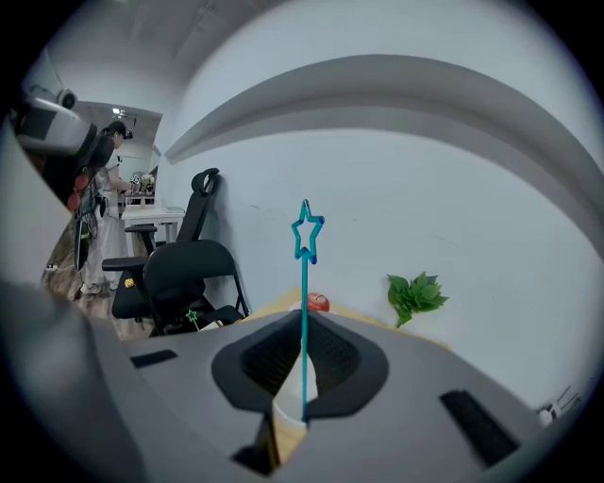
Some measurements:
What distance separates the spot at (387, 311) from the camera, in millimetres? 404 millimetres
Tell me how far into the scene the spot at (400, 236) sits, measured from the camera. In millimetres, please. 372 millimetres
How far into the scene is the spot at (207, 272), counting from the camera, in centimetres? 62.6 centimetres
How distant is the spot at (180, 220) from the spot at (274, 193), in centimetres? 127.5 centimetres
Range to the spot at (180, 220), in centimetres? 118.0 centimetres
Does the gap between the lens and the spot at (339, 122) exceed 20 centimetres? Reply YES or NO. YES
